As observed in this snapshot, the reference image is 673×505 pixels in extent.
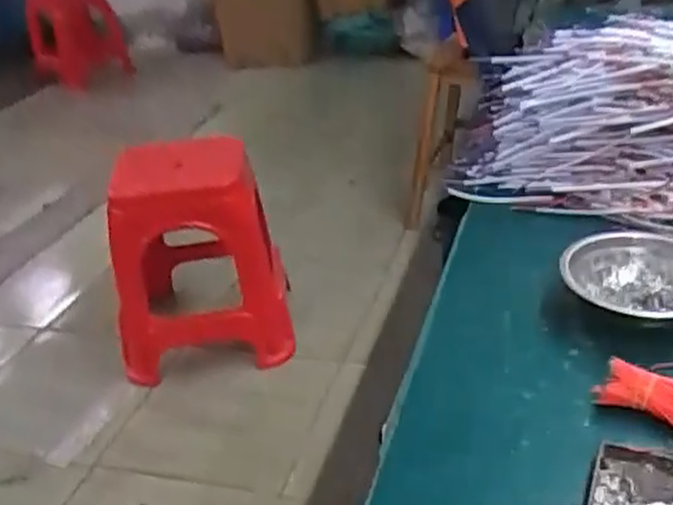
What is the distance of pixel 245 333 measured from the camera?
169.0cm

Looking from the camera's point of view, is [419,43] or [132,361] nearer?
[132,361]

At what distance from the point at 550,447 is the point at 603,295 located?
7.80 inches

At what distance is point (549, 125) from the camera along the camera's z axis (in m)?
0.770

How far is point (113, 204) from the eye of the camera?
1.572 metres

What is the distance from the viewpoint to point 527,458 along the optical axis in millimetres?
500

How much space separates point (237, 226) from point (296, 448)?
0.485m

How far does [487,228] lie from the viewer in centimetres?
80.2

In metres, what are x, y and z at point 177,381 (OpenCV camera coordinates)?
(-0.355, 0.288, 1.704)

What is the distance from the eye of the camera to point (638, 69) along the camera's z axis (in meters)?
0.721

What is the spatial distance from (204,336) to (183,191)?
1.131 ft

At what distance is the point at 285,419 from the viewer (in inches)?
64.21

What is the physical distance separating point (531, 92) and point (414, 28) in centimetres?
217.5

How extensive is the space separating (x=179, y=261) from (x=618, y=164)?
1.508m

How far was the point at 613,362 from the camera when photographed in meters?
0.534

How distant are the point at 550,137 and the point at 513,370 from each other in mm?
311

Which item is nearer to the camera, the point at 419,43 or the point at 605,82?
the point at 605,82

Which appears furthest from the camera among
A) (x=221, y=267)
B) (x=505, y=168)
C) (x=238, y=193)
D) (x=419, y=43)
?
(x=419, y=43)

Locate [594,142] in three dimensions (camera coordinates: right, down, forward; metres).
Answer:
(0.267, -0.115, 0.765)

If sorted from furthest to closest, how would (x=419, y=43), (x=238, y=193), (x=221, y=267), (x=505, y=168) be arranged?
(x=419, y=43) > (x=221, y=267) > (x=238, y=193) > (x=505, y=168)

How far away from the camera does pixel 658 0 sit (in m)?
1.383

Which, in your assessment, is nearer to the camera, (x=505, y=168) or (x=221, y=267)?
(x=505, y=168)

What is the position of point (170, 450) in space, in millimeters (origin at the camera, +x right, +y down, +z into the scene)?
(-347, 414, 1597)
